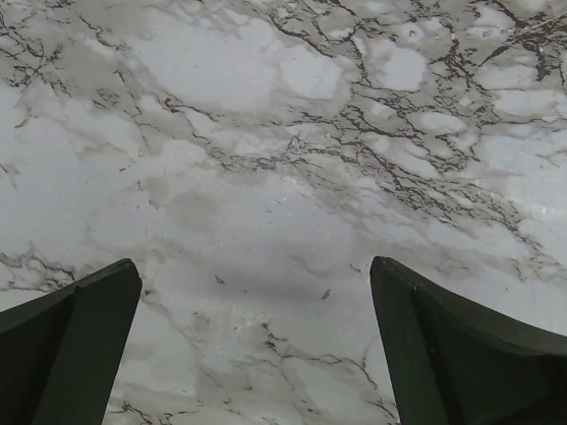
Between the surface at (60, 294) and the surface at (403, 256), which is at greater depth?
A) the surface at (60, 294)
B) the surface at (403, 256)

B

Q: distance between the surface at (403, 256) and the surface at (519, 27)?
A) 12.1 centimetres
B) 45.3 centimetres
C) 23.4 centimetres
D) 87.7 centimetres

A

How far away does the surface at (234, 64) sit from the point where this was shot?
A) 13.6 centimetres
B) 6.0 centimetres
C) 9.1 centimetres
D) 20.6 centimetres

D

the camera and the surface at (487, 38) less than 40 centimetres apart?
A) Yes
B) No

A

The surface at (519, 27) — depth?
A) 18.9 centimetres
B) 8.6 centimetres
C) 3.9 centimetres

A

